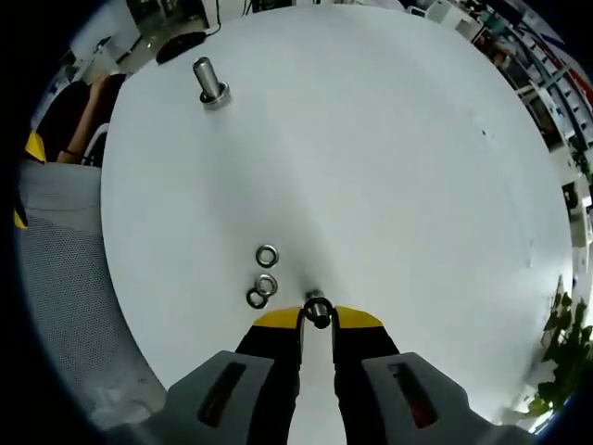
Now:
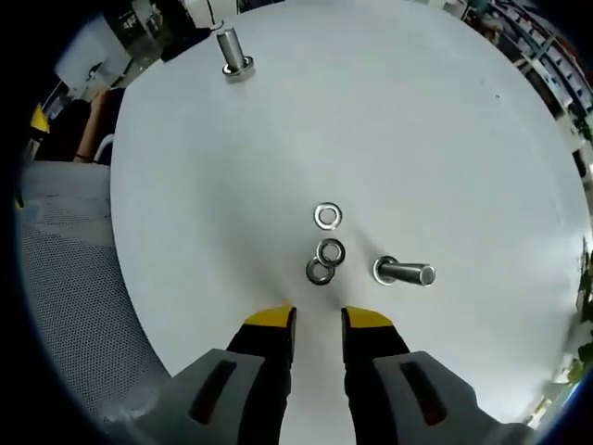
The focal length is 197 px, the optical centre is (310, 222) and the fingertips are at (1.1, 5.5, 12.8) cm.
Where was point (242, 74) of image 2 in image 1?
[217, 103]
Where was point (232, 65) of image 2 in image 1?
[208, 93]
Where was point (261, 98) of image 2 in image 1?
[235, 127]
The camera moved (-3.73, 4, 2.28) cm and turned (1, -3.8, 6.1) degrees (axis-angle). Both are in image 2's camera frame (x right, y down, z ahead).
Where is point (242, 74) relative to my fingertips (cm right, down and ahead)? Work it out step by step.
Same point in image 1: (217, 103)
Lens distortion: too large to triangulate
Estimated depth ≈ 15.7 cm
Right of the camera ≈ -7.3 cm
Down from the camera ≈ -16.0 cm
From the fingertips = (right, down, depth) − fingertips = (-7.3, -16.0, 15.7) − (1.1, 5.5, 12.8) = (-8.4, -21.5, 2.9) cm
If I closed now, would that point be between the fingertips? no
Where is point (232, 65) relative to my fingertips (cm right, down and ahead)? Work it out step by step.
Same point in image 1: (208, 93)
Lens distortion: too large to triangulate
Estimated depth ≈ 14.4 cm
Right of the camera ≈ -8.2 cm
Down from the camera ≈ -16.6 cm
From the fingertips = (right, down, depth) − fingertips = (-8.2, -16.6, 14.4) − (1.1, 5.5, 12.8) = (-9.3, -22.1, 1.6) cm
If I closed now, would that point be between the fingertips? no
